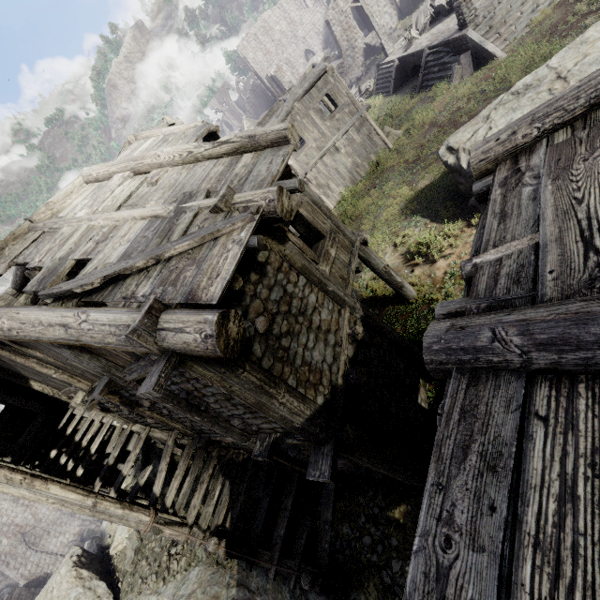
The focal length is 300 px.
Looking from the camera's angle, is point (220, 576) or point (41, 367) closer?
point (41, 367)

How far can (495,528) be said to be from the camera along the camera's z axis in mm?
1382

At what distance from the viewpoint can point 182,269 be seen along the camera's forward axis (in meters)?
4.38

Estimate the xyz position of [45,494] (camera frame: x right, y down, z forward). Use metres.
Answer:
(-5.10, 3.90, 6.01)

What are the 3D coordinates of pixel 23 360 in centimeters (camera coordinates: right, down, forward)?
(-578, 127, 629)

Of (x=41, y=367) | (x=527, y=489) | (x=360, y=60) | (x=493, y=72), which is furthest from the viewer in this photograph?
(x=360, y=60)

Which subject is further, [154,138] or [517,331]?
[154,138]

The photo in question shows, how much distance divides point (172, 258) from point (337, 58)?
44.2m

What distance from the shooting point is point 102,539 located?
50.9 ft

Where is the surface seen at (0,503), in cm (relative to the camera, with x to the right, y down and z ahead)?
(-2608, 1776, 2612)

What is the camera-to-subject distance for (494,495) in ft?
4.76

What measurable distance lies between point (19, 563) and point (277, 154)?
126ft

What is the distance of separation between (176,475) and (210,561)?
3.77m

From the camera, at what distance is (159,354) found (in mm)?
3783

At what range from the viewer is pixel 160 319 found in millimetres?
3586

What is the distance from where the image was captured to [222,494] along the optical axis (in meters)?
7.99

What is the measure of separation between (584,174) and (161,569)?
15.2 metres

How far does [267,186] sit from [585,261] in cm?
445

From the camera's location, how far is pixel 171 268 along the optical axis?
447 cm

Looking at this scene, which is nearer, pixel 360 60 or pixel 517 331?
pixel 517 331

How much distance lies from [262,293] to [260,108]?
73.3 metres

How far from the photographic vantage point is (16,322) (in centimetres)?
470

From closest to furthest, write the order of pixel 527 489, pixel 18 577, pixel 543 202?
pixel 527 489 → pixel 543 202 → pixel 18 577
